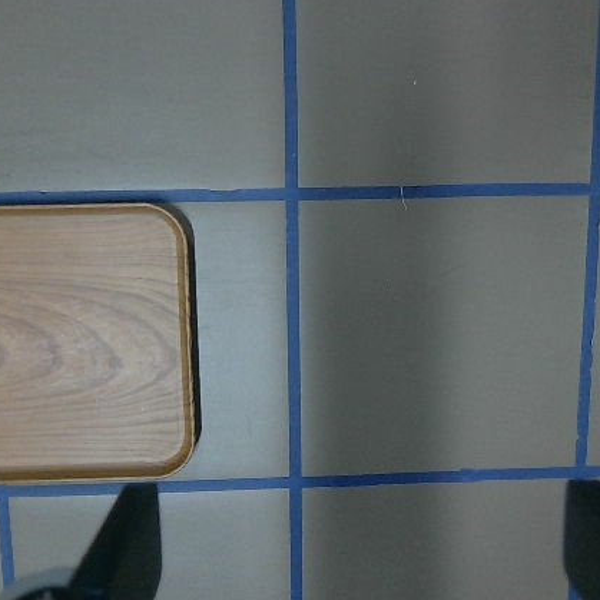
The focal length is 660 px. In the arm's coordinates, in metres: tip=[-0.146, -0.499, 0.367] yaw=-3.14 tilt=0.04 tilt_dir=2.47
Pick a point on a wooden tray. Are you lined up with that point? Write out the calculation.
Wooden tray: at (0, 342)
Spot straight below the gripper: (306, 268)
Offset right in the image ≈ -0.244 m
Offset up in the image ≈ -0.056 m
Image right, in the arm's axes = (cos(yaw), sin(yaw)) = (cos(-3.14), sin(-3.14)) = (-1.000, -0.002)
Image up, in the arm's axes = (-sin(yaw), cos(yaw)) = (0.002, -1.000)
Move = offset right × image right + offset up × image up = -0.244 × (-1.000, -0.002) + (-0.056) × (0.002, -1.000) = (0.244, 0.056) m
Goal = tip + move = (-0.146, -0.499) + (0.244, 0.056) = (0.098, -0.443) m
Distance to move = √(0.244² + 0.056²) = 0.250 m
Lined up (within 0.02 m)? 0.250 ≥ 0.02, so no
